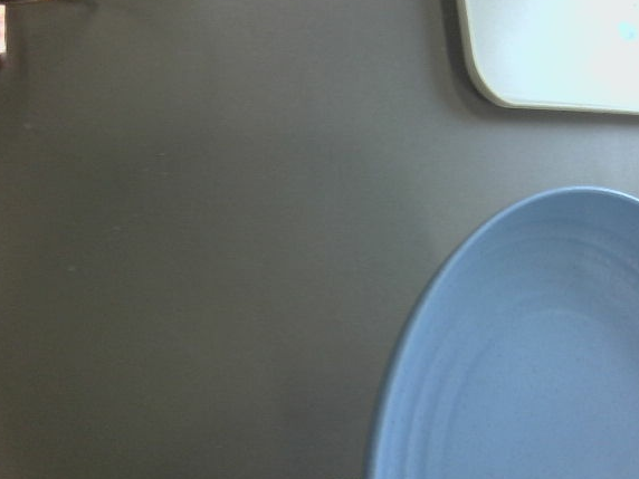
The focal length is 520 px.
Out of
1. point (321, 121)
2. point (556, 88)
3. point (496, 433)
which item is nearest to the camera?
point (496, 433)

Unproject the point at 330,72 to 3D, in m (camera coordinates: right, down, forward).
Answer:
(0.006, -0.099, 0.306)

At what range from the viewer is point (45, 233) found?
0.753 feet

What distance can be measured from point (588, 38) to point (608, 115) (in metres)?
0.064

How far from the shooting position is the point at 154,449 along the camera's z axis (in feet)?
0.773

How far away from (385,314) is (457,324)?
0.114m

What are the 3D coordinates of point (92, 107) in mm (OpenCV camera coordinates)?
(-106, -62, 244)

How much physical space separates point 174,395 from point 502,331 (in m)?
0.149

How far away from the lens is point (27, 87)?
233 mm

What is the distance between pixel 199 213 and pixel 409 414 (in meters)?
0.143

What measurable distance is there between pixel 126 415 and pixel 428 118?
24.4 centimetres

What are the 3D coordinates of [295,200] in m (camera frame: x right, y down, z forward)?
(-0.013, -0.022, 0.286)

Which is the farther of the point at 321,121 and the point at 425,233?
the point at 425,233

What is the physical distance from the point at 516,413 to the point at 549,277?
5.5cm

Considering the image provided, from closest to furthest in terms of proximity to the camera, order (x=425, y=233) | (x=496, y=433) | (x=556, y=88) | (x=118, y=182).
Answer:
1. (x=496, y=433)
2. (x=118, y=182)
3. (x=425, y=233)
4. (x=556, y=88)

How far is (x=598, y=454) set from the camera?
21.1 centimetres

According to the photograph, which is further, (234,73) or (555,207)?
(234,73)

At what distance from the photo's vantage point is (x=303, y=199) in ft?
0.946

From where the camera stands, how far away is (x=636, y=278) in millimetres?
221

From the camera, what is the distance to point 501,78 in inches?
14.25

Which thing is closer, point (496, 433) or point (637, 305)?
point (496, 433)

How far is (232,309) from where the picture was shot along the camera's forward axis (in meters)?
0.263

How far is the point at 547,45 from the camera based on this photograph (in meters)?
0.389
